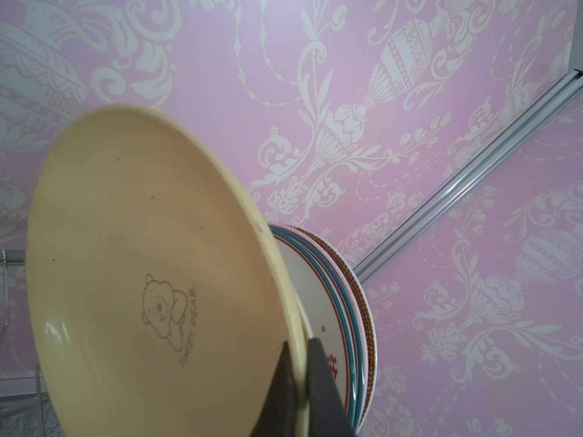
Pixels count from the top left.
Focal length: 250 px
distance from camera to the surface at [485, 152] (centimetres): 49.8
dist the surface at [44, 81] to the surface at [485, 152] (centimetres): 67.5
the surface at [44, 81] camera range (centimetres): 20.3
